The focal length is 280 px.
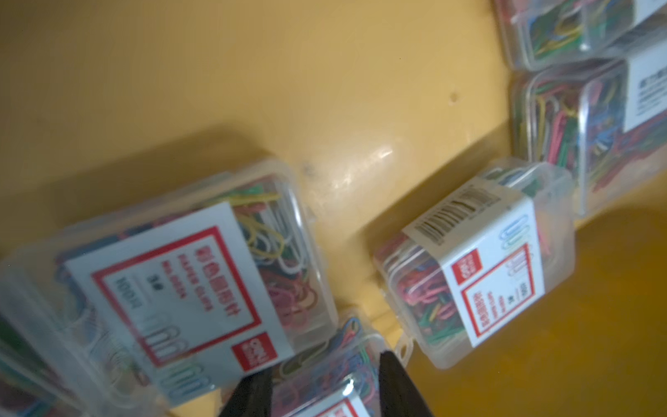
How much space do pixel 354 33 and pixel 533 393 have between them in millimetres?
147

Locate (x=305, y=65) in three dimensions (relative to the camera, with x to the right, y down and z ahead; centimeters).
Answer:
(-0.8, -3.9, 8.1)

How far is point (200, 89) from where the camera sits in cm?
7.6

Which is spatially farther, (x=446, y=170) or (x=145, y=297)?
(x=446, y=170)

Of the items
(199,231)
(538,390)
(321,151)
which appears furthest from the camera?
(538,390)

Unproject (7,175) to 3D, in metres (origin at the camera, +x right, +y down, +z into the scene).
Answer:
(-0.087, -0.008, 0.070)

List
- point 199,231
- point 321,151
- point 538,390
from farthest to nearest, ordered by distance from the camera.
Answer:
point 538,390 > point 321,151 > point 199,231

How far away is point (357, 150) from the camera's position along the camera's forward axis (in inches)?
3.79

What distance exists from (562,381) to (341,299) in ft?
0.317

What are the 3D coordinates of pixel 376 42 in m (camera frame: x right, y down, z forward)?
(0.013, -0.048, 0.085)

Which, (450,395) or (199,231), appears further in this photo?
(450,395)

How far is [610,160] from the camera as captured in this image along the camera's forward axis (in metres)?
0.104

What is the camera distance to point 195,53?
73 mm

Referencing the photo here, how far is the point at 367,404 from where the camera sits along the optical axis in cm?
9.6

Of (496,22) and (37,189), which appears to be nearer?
(37,189)

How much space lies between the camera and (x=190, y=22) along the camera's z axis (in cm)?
7.0

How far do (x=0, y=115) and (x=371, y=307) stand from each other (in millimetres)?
128

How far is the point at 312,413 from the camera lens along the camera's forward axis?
0.298ft

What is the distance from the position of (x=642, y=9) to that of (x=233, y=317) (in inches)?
5.56

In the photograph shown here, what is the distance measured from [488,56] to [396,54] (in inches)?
1.43

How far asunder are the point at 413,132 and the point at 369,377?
0.081 m

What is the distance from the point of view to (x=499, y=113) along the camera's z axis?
10.9 centimetres

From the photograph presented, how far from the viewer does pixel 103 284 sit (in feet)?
0.205
